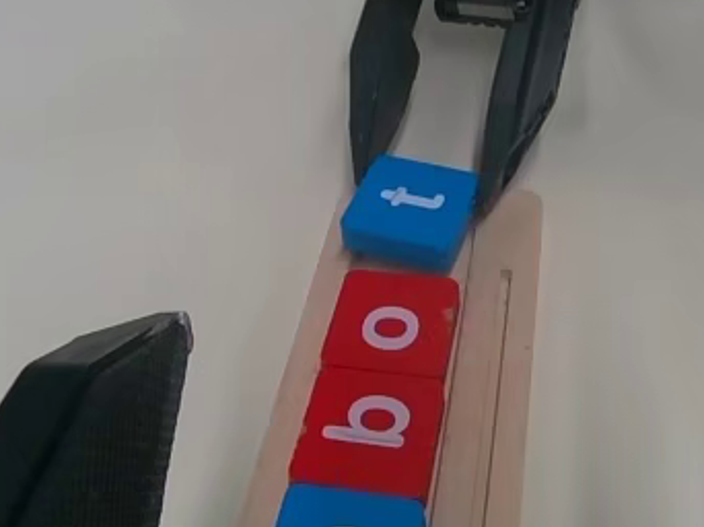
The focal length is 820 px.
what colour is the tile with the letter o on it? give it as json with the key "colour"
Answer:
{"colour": "red"}
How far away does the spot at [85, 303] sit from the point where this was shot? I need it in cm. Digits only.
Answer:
24.3
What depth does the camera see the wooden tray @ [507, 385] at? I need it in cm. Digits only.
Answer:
20.3
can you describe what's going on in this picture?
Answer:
a black gripper is holding a coloured letter tile at the end of a row of tiles on a wooden holder. the holder sits on a plain pale surface, and another dark gripper part pokes in from the left.
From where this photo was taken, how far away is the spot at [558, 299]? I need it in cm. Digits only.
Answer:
21.8
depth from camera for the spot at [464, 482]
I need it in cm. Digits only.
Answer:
18.8
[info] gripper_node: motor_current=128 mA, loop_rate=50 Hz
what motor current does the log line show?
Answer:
the log line shows a motor current of 128 mA.
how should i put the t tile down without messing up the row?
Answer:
keep it lined up with the wooden holder and lower it gently so it doesn't knock the tile next to it.
